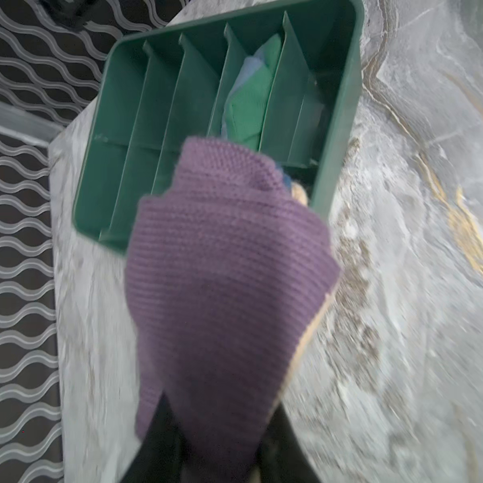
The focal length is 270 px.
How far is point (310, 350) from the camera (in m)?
0.257
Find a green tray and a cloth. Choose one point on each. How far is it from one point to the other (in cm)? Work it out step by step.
Green tray: pixel (194, 52), depth ≈ 29.4 cm
Cloth: pixel (244, 104), depth ≈ 24.5 cm
Difference in the image plane ≈ 8.9 cm
Depth difference = 29.4 - 24.5 = 4.9 cm
Total distance = √(difference in the image plane² + depth difference²) = √(8.9² + 4.9²) = 10.2 cm
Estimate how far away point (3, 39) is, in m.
0.429
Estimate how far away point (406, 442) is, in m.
0.210
